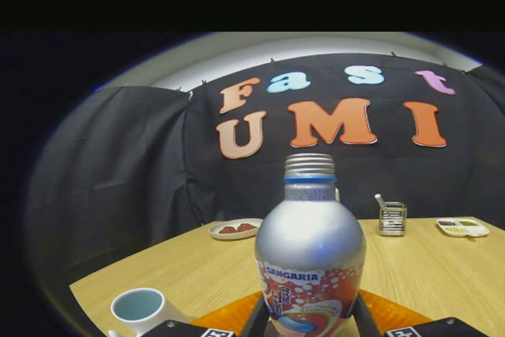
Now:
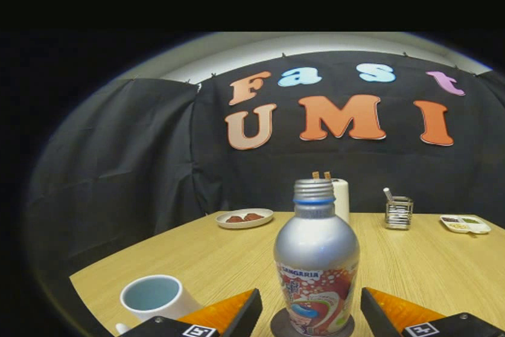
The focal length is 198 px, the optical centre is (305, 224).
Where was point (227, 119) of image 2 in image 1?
[218, 127]
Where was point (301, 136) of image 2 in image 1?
[292, 143]
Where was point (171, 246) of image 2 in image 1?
[165, 257]
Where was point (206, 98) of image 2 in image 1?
[197, 107]
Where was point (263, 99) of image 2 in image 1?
[253, 106]
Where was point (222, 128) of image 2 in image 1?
[213, 137]
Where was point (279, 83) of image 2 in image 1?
[268, 89]
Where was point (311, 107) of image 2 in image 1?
[301, 113]
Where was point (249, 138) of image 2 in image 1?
[241, 147]
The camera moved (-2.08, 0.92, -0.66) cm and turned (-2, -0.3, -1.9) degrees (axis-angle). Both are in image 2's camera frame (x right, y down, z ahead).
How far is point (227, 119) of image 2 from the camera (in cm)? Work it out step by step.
Match in image 1: (218, 127)
Lens distortion: too large to triangulate
Estimated depth ≈ 81.2 cm
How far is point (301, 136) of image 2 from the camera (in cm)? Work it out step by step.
Match in image 1: (292, 143)
Lens distortion: too large to triangulate
Estimated depth ≈ 77.2 cm
